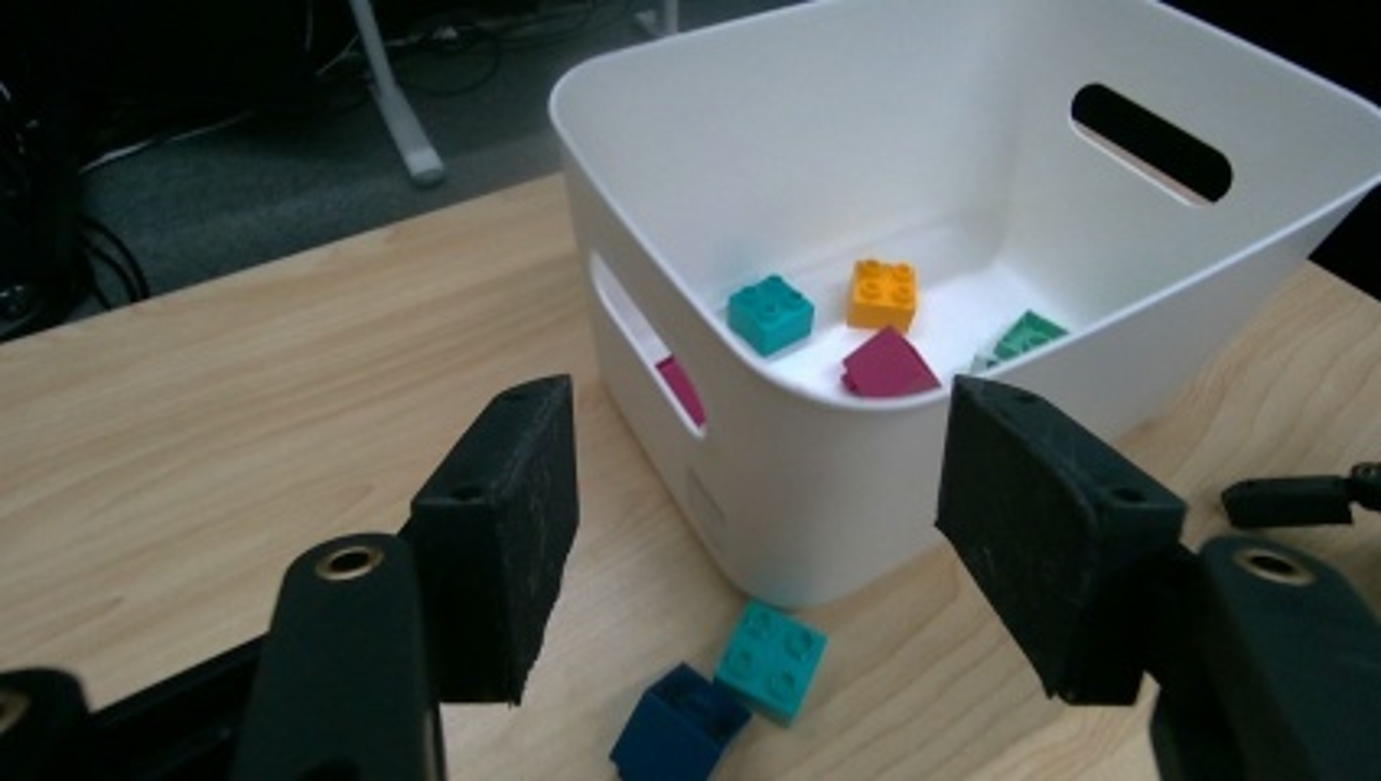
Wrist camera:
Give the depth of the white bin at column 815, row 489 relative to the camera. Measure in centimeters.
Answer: The depth is 19.1 centimeters.
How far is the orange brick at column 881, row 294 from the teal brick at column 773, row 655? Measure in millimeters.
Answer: 192 millimeters
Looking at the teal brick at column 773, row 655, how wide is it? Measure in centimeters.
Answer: 3.3 centimeters or so.
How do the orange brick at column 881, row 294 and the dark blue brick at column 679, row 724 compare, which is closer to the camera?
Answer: the dark blue brick
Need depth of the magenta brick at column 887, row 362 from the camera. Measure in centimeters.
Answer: 32.4 centimeters or so.
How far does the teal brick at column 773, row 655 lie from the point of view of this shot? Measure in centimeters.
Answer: 25.2 centimeters.
